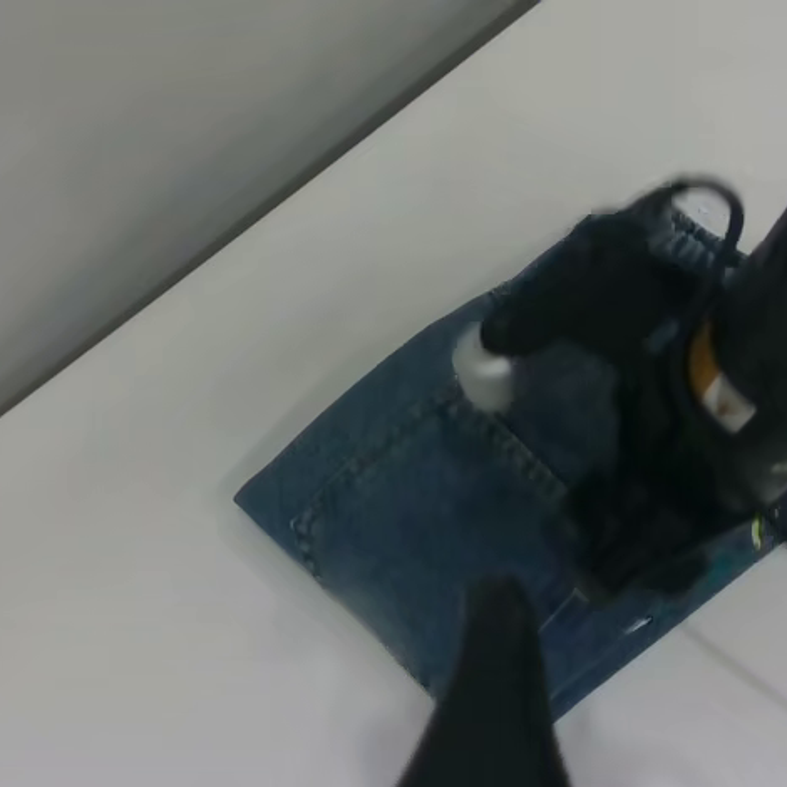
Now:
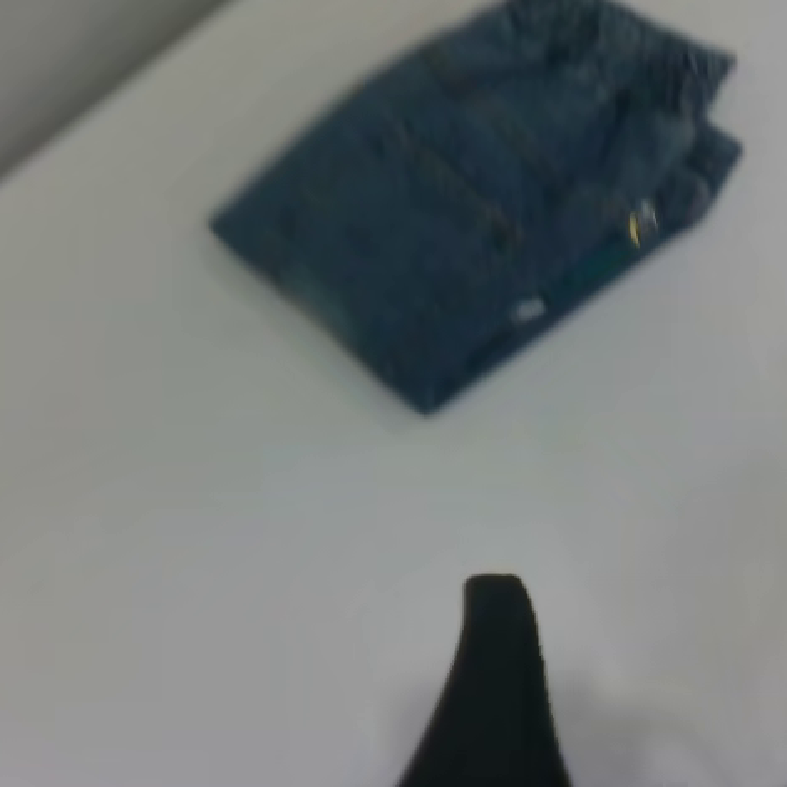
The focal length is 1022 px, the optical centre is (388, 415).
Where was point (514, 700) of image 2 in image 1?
on the gripper
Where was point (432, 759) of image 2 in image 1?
on the gripper
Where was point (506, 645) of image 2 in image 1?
on the gripper
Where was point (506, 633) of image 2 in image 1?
on the gripper
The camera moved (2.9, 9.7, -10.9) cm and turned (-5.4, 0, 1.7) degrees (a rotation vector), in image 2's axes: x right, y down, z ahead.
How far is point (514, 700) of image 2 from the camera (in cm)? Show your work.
In image 1: it moves with the camera, so can't triangulate
Depth ≈ 9.7 cm
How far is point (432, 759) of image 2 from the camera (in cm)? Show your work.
In image 1: it moves with the camera, so can't triangulate
Depth ≈ 8.9 cm
